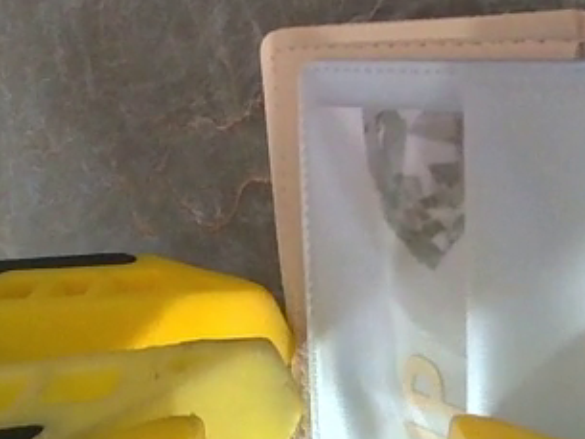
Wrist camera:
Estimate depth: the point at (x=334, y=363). It's roughly 13 cm from the lens.
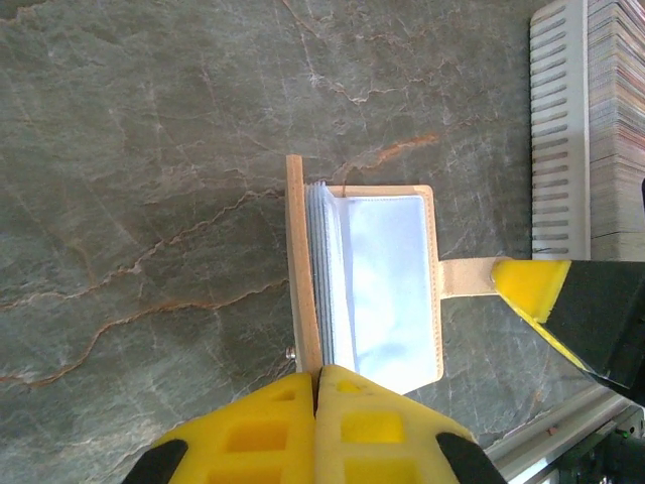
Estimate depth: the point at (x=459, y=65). It's roughly 24 cm from the lens.
